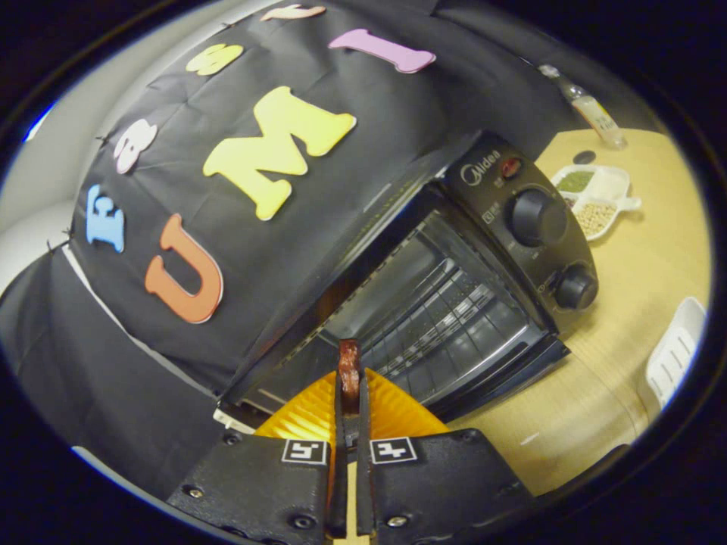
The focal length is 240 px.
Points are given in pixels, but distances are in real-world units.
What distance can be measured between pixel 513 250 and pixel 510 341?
0.352ft

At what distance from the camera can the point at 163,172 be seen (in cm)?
48.2

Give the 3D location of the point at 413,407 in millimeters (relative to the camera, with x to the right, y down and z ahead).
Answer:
(24, 69, 92)

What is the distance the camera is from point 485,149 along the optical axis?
10.2 centimetres

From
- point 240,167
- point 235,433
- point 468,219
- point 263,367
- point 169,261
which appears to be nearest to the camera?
point 235,433

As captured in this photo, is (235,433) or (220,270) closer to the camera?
(235,433)

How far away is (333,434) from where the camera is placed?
72 millimetres

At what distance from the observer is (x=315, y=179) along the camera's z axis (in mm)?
500

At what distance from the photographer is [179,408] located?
0.542 metres

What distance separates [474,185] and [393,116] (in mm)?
502

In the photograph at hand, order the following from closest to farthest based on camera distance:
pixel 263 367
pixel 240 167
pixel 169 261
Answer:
pixel 263 367
pixel 240 167
pixel 169 261

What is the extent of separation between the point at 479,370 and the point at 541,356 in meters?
0.060

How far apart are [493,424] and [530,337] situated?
0.098 metres

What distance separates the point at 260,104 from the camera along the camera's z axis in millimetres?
448

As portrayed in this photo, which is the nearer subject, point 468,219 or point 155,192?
point 468,219

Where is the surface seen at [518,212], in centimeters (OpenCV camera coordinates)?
(8.6, -3.8, 11.1)

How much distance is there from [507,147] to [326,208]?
0.454 m

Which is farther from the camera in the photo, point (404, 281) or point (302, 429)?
point (404, 281)

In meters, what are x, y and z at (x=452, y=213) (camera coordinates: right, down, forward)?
(0.048, -0.036, 0.121)

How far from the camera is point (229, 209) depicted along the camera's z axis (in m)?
0.519

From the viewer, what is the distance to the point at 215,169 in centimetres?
49.5

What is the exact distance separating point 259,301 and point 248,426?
43.5 cm

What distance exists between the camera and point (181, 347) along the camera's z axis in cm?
60.5
